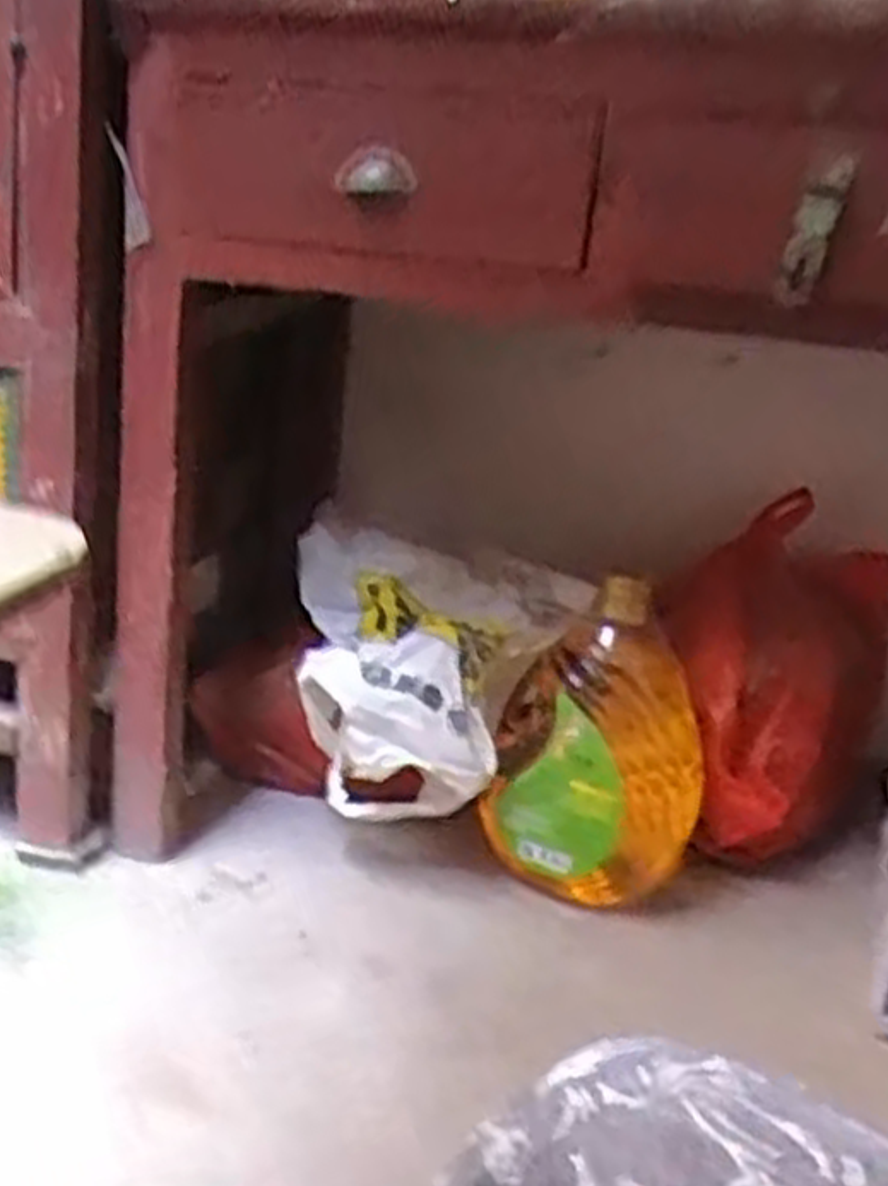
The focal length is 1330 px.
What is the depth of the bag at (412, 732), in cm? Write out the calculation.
Endpoints: (309, 729), (490, 730)
Actual size: about 18.5 cm
Size in pixels = sqrt((490 - 309)^2 + (730 - 729)^2) = 181 px
Distance = focal length * actual size / size in pixels = 1330 * 18.5 / 181 = 135.9 cm
